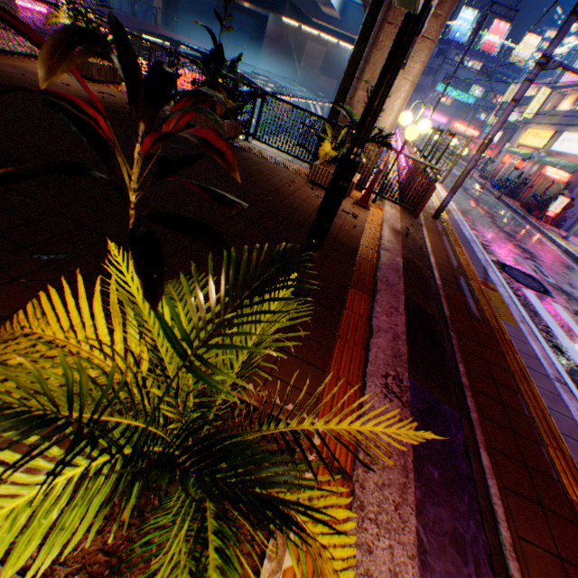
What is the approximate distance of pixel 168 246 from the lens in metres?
3.11

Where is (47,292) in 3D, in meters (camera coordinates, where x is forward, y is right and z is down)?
(2.17, -1.81, 0.02)

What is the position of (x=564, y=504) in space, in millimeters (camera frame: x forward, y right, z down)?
(2479, 2366, 1847)

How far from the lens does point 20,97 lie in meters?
4.95

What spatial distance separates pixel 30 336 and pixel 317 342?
83.9 inches

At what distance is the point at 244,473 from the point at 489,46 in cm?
7526

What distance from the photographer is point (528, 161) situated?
984 inches

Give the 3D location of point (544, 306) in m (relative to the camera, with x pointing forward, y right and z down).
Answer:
(6.88, 6.07, 0.42)

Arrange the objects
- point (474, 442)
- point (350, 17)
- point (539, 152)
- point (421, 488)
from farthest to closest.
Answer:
point (350, 17)
point (539, 152)
point (474, 442)
point (421, 488)

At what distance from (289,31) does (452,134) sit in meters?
44.8

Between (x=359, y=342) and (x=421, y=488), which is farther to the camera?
(x=359, y=342)

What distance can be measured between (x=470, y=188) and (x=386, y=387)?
2539 cm

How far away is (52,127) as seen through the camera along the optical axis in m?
4.43

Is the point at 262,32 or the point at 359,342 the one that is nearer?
the point at 359,342

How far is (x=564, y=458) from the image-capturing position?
114 inches

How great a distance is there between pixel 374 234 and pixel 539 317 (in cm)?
418

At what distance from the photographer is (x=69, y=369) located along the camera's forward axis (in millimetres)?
616

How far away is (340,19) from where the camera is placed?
1191 inches

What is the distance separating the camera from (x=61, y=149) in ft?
13.1

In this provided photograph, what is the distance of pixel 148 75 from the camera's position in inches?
35.1

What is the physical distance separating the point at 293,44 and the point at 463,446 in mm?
52566

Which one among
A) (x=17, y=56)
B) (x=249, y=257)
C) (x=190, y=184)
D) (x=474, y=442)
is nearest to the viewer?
(x=190, y=184)

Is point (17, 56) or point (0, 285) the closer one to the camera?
point (0, 285)
